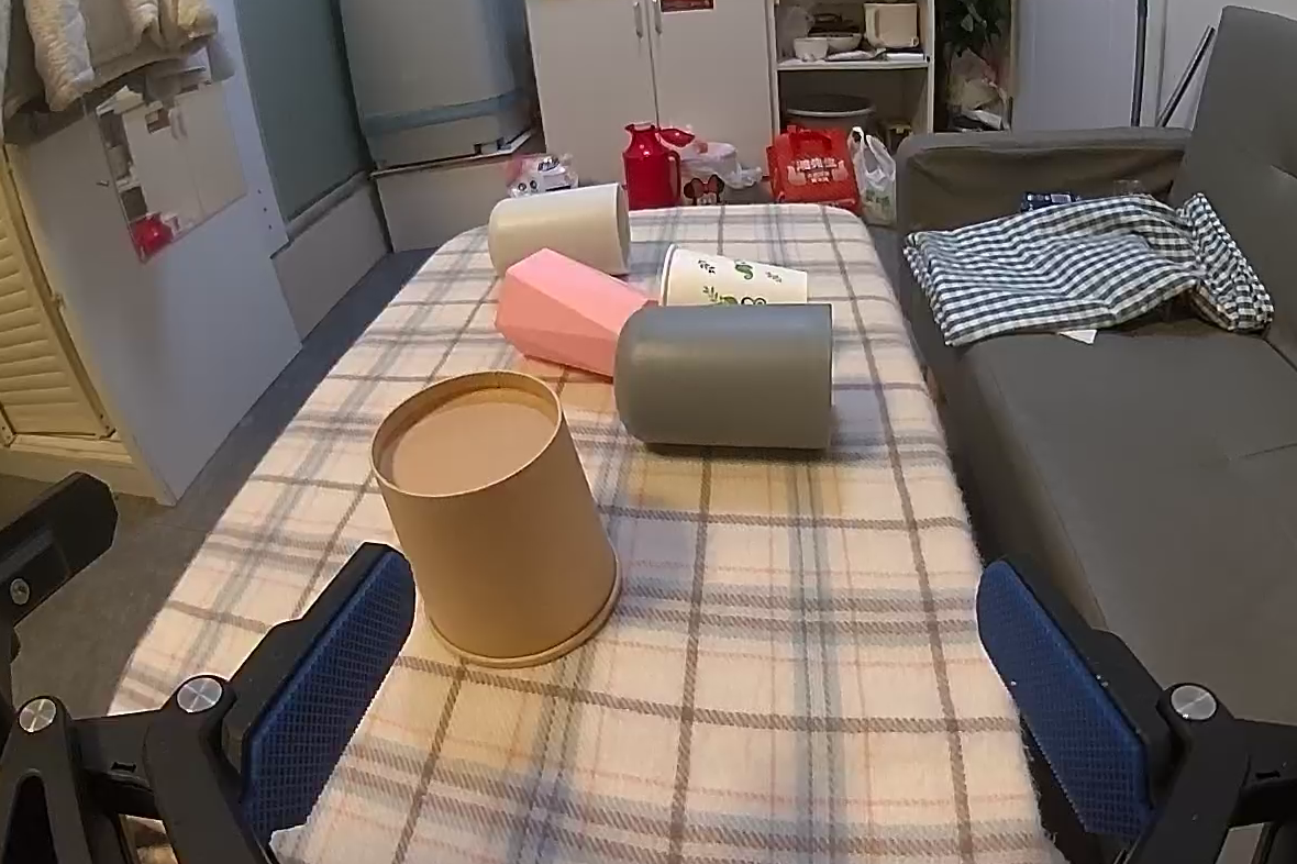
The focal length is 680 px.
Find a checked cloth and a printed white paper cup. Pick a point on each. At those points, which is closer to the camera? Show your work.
Checked cloth: at (763, 807), depth ~ 18.4 cm
Printed white paper cup: at (696, 276), depth ~ 37.3 cm
Compare the depths: 18.4 < 37.3
Closer: checked cloth
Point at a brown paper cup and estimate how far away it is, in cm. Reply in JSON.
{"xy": [476, 464], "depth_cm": 22.2}
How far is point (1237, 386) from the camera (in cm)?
63.6
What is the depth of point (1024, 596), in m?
0.089
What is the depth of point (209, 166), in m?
1.180
